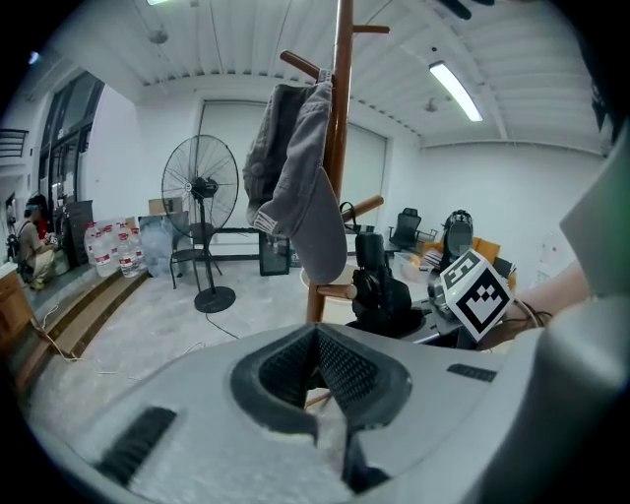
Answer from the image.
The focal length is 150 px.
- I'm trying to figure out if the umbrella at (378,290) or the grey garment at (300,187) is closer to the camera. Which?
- The grey garment
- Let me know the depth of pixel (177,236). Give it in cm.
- Roughly 138.8 cm
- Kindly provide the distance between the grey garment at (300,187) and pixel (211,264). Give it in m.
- Roughly 2.367 m
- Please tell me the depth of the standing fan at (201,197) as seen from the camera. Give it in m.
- Roughly 0.945 m
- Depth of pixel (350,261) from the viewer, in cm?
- Roughly 256.2 cm
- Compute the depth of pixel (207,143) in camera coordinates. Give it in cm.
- Roughly 78.5 cm
